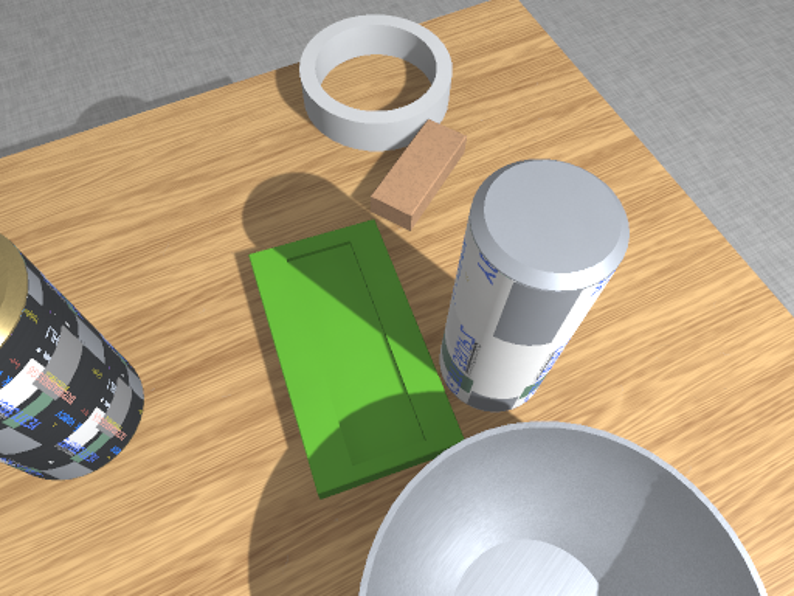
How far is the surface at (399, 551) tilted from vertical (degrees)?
29
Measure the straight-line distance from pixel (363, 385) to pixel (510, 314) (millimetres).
111
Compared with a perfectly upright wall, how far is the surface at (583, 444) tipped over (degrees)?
10
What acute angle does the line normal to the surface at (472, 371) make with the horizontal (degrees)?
0
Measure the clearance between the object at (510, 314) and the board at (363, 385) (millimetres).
4
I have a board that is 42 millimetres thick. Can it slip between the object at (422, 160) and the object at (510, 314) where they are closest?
yes
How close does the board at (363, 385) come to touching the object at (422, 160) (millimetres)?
11
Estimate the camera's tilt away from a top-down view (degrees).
28
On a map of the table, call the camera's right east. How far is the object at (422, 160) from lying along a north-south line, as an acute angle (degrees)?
28
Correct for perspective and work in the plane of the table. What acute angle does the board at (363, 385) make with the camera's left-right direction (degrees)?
70
